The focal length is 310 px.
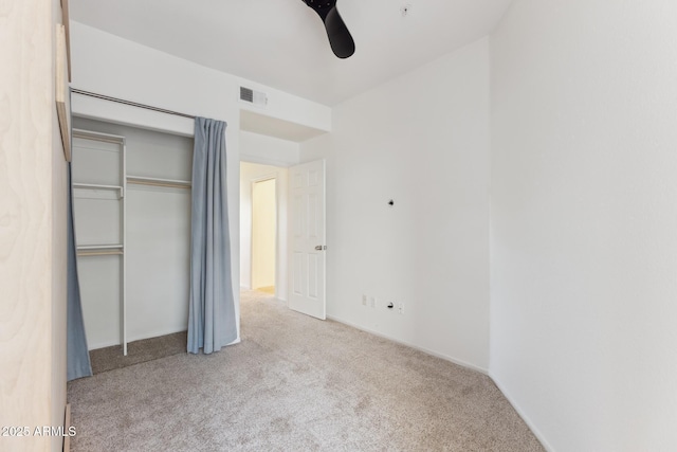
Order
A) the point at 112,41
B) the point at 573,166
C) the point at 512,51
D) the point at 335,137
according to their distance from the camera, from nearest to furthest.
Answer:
the point at 573,166 → the point at 512,51 → the point at 112,41 → the point at 335,137

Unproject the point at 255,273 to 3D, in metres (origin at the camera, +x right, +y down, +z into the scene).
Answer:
(-1.56, 0.89, 5.89)

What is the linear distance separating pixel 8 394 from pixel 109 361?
2.60m

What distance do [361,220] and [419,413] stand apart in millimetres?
2143

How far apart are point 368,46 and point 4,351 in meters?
2.92

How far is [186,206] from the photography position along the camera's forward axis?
3.53 metres

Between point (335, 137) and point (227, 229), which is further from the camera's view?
point (335, 137)

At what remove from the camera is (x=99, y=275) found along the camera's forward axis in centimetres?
300

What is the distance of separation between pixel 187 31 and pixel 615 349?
3351 millimetres

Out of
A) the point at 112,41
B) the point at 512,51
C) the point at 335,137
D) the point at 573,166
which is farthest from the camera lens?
the point at 335,137

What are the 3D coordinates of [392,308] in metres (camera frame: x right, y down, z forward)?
(0.58, 0.88, 3.35)

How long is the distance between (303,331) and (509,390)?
2123 mm

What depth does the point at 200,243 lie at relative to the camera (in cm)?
301

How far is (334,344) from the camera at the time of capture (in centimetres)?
321

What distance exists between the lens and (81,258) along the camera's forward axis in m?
2.90

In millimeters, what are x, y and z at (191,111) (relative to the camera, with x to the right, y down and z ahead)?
(-1404, -1095, 3010)

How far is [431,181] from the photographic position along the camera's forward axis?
301cm

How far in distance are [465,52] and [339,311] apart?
10.2 feet

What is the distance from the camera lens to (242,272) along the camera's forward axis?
6.08m

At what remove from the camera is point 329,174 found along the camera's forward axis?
13.7 feet

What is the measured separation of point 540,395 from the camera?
178 cm

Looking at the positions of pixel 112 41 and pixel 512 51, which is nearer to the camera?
pixel 512 51

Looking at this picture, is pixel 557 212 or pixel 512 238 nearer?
pixel 557 212
